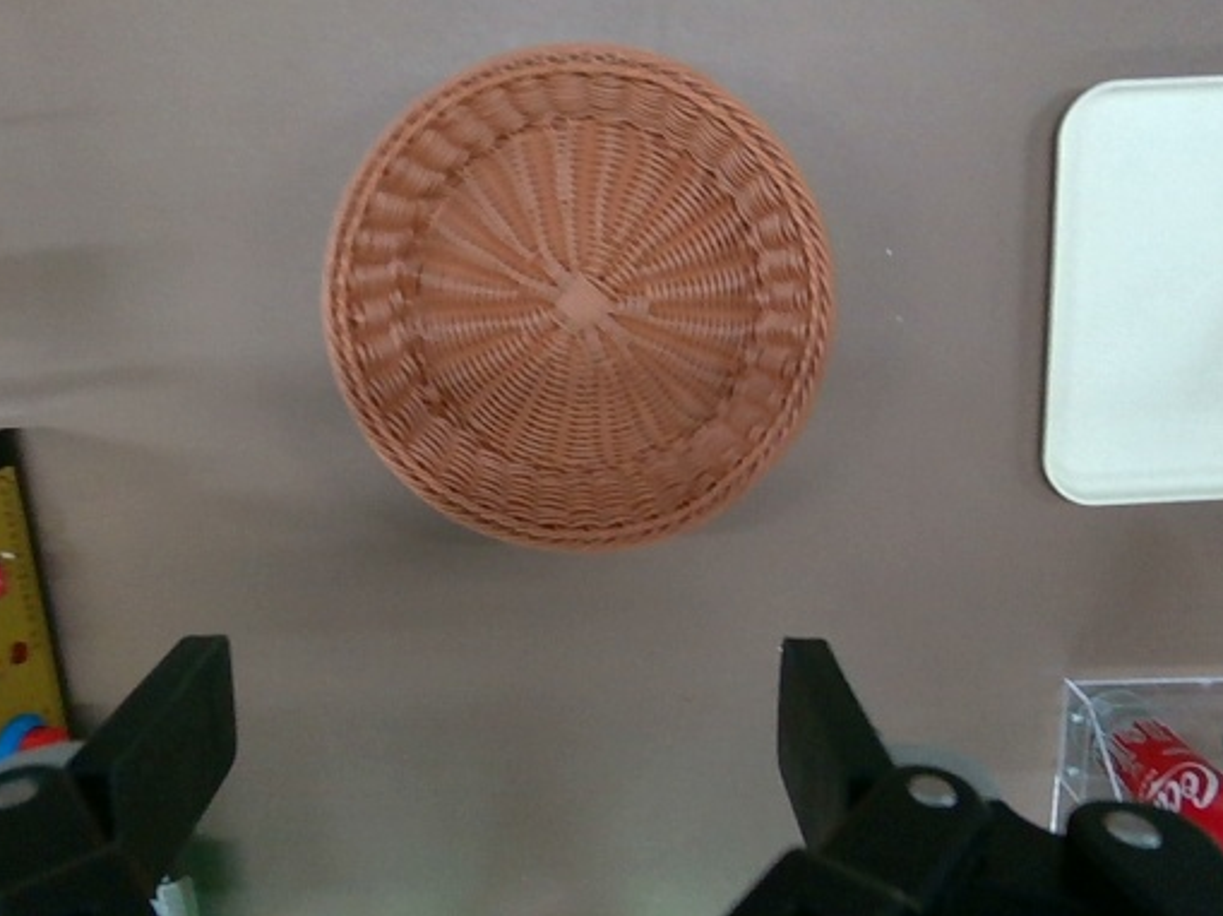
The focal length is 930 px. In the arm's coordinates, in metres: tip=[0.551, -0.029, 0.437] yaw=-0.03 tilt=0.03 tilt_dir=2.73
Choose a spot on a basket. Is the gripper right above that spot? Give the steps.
Basket: at (580, 299)
Spot straight below the gripper: (578, 333)
Gap right in the image ≈ 0.001 m
Gap up in the image ≈ 0.021 m
Image right, in the arm's axes = (cos(yaw), sin(yaw)) = (cos(-0.03), sin(-0.03)) = (1.000, -0.030)
Image up, in the arm's axes = (-sin(yaw), cos(yaw)) = (0.030, 1.000)
Move = gap right × image right + gap up × image up = 0.001 × (1.000, -0.030) + 0.021 × (0.030, 1.000) = (0.002, 0.021) m
New position = tip + move = (0.551, -0.029) + (0.002, 0.021) = (0.553, -0.008) m
Distance to move = √(0.002² + 0.021²) = 0.021 m
Lined up (within 0.02 m)? 0.021 ≥ 0.02, so no
